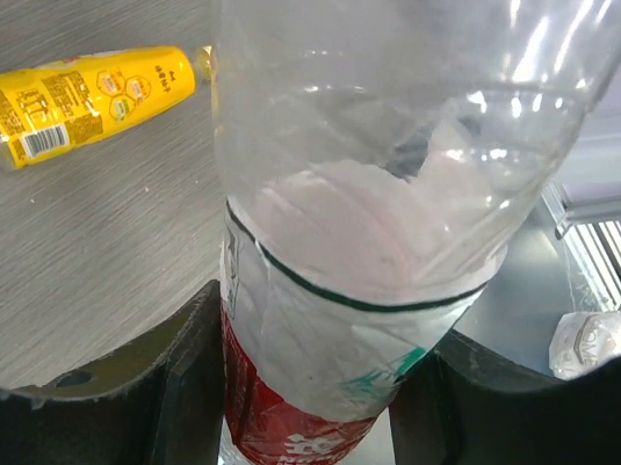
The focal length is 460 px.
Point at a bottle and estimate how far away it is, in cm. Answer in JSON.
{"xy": [43, 111], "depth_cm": 33.6}
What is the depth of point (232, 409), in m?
0.121
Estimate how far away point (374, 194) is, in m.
0.075
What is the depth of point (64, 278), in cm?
39.3
